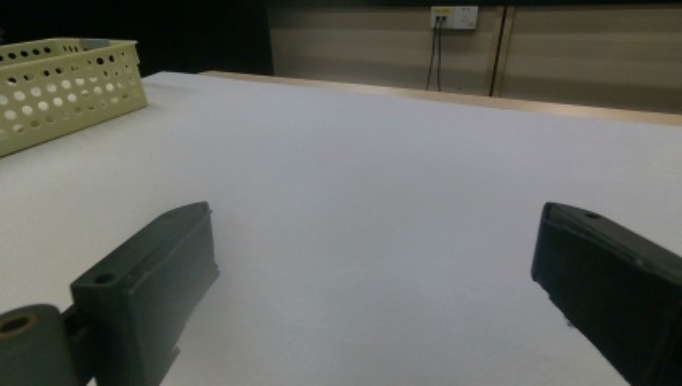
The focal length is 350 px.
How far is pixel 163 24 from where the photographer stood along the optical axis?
105.1 cm

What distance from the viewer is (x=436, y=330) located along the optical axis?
161 mm

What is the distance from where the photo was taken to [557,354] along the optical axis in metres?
0.147

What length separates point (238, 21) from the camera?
1293 millimetres

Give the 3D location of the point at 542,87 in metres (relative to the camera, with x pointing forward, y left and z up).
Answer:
(1.286, -0.749, 0.389)

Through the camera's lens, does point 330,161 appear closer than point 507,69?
Yes

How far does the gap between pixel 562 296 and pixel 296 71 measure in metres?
1.889

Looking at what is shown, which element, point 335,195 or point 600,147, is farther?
point 600,147

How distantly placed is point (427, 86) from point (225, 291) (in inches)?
58.59

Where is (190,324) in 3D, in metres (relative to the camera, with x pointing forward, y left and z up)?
(0.171, 0.073, -0.065)

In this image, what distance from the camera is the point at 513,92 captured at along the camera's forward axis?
135.0cm

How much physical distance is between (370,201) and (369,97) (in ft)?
0.775

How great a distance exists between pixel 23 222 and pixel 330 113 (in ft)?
0.962

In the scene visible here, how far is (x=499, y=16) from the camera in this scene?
1.257m

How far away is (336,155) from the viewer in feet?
1.044

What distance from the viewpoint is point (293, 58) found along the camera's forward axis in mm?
1808

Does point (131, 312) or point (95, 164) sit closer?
point (131, 312)

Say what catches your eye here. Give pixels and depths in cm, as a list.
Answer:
- basket (65,86): 39.6 cm
